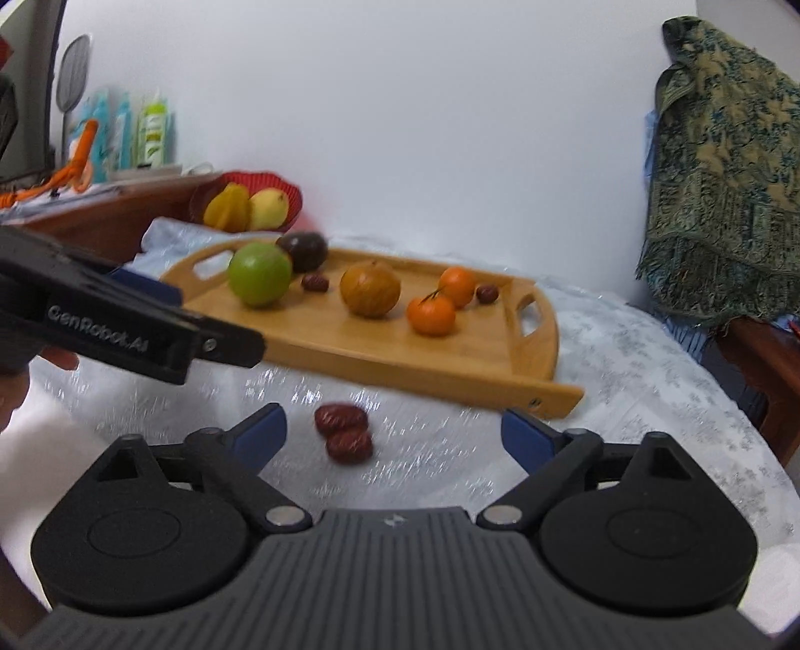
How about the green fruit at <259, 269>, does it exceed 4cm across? Yes.
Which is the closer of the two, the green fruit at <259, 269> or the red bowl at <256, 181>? The green fruit.
